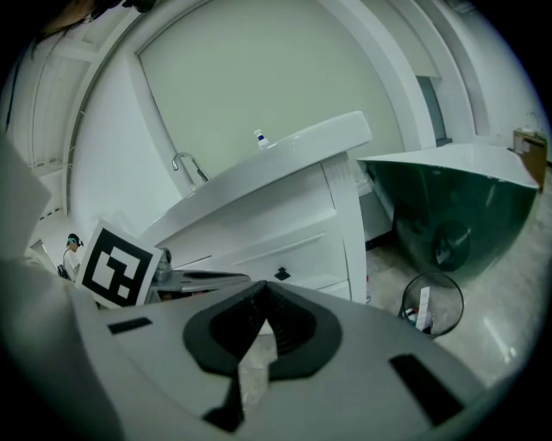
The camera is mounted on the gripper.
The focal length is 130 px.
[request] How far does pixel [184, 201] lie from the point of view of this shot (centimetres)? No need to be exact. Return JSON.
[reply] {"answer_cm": 19}
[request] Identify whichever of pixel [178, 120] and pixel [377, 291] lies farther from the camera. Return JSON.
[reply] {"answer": "pixel [178, 120]"}
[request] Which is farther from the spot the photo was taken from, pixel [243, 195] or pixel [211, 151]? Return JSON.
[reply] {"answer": "pixel [211, 151]"}
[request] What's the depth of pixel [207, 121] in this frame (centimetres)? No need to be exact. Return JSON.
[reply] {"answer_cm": 63}
